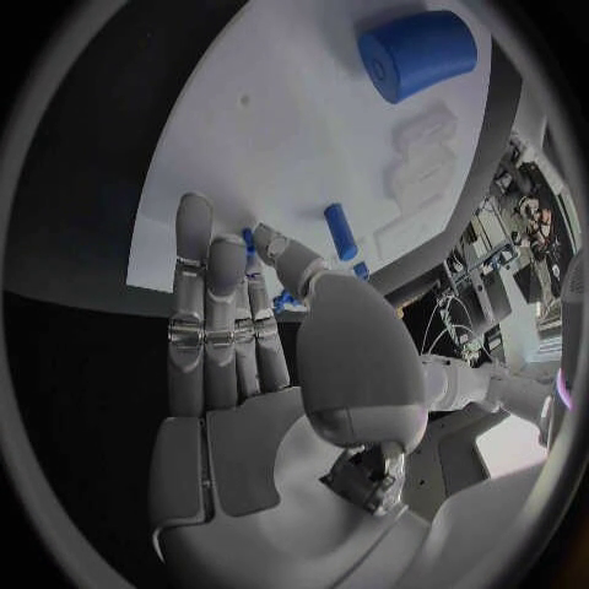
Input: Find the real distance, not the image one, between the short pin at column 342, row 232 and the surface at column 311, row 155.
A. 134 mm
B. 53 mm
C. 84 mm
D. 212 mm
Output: B
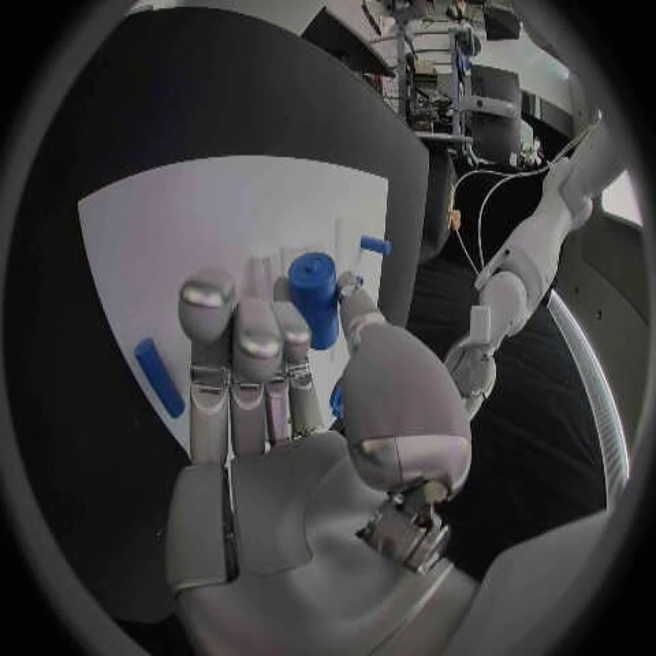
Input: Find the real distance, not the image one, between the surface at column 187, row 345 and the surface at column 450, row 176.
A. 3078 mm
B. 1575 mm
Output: B
